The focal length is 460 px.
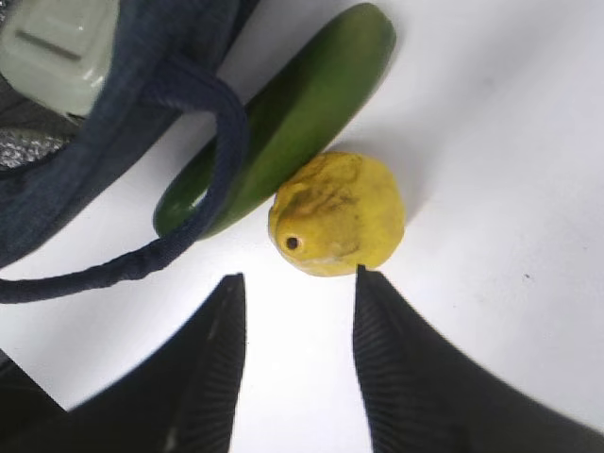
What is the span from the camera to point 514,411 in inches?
2.51

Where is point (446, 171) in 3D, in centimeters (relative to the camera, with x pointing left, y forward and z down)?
(-8.4, 27.4, -2.2)

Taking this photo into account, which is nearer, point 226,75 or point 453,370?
point 453,370

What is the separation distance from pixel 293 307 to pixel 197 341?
0.691 ft

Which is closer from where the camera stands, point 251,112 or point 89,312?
point 251,112

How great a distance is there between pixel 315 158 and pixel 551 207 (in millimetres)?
140

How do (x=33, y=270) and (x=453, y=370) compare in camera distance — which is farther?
(x=33, y=270)

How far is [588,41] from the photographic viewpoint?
26.0cm

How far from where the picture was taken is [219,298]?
0.331 ft

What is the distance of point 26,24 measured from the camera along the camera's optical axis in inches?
7.84

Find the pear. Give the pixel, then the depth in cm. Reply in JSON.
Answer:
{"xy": [340, 212], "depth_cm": 21.4}

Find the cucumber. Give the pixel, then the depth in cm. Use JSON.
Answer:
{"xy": [303, 112], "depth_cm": 23.7}

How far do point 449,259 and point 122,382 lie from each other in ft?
0.770

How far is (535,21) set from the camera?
0.864 feet

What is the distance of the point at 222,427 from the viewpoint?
0.305 feet

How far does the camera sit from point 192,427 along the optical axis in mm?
67

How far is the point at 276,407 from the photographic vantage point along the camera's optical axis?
0.297 m

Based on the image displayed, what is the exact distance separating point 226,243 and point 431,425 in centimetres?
24.3

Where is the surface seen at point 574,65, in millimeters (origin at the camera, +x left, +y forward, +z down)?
(-152, 262, -81)
